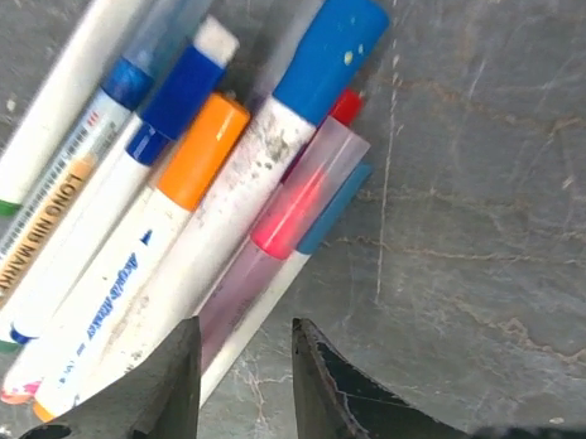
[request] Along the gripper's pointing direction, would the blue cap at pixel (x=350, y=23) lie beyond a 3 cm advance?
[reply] Yes.
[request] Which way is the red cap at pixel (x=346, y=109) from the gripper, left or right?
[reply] Looks like right.
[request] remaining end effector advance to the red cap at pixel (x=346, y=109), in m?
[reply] About 0.043 m.
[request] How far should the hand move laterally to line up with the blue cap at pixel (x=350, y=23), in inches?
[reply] 1.0 in to the right, more or less.
